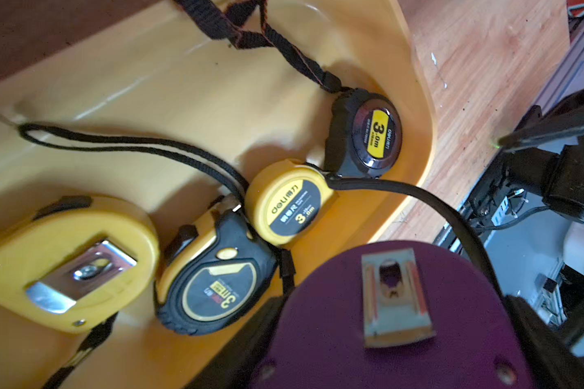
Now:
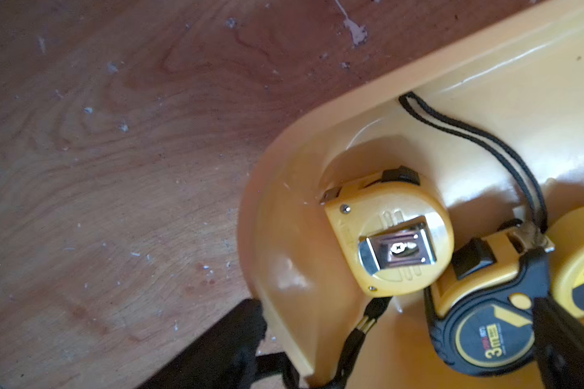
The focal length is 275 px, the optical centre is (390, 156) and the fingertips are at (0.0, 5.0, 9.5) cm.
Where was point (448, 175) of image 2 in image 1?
[137, 183]
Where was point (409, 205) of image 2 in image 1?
[82, 228]
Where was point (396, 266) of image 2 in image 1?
[95, 287]
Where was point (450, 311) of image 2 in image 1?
[168, 293]
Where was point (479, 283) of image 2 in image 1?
[186, 259]
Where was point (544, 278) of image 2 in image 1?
[240, 229]
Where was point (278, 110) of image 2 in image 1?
out of view
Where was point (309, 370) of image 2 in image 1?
out of view
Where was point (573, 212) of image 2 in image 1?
[259, 173]
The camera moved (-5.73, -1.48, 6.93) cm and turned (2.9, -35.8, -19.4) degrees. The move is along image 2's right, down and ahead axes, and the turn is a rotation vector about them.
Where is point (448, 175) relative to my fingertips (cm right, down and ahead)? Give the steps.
Match in image 1: (137, 183)
Lens distortion: small
Without the rotation = (137, 183) rotated by (-2.9, 35.8, 19.4) degrees = (357, 150)
Disparity in x = 357 - 448 = -91 px
Pixels from centre = 357 - 390 = -33 px
Depth = (focal length · move right - pixels from centre · move ahead) / disparity = (275 · (-5.73) - (-33) · 6.93) / (-91) = (-1575.75 - (-228.69)) / (-91) = -1347.06 / (-91) = 14.8 cm
Right of the camera = (x - centre x) · depth / focal length = (448 - 390) · 14.8 / 275 = 3.1 cm
Down from the camera = (y - centre y) · depth / focal length = (175 - 156) · 14.8 / 275 = 1.0 cm
Offset = (right, down, depth) - fingertips = (3.1, 1.0, 14.8) - (0.0, 5.0, 9.5) = (3.1, -4.0, 5.3) cm
If I closed now, would that point be between the fingertips? no
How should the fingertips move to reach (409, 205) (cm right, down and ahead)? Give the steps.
Match in image 1: (82, 228)
Lens distortion: small
Without the rotation = (82, 228) rotated by (-2.9, 35.8, 19.4) degrees = (321, 168)
Disparity in x = 321 - 409 = -88 px
Pixels from centre = 321 - 390 = -69 px
Depth = (focal length · move right - pixels from centre · move ahead) / disparity = (275 · (-5.73) - (-69) · 6.93) / (-88) = (-1575.75 - (-478.17)) / (-88) = -1097.58 / (-88) = 12.5 cm
Right of the camera = (x - centre x) · depth / focal length = (409 - 390) · 12.5 / 275 = 0.9 cm
Down from the camera = (y - centre y) · depth / focal length = (205 - 156) · 12.5 / 275 = 2.2 cm
Offset = (right, down, depth) - fingertips = (0.9, 2.2, 12.5) - (0.0, 5.0, 9.5) = (0.9, -2.8, 3.0) cm
If I closed now, would that point be between the fingertips? no
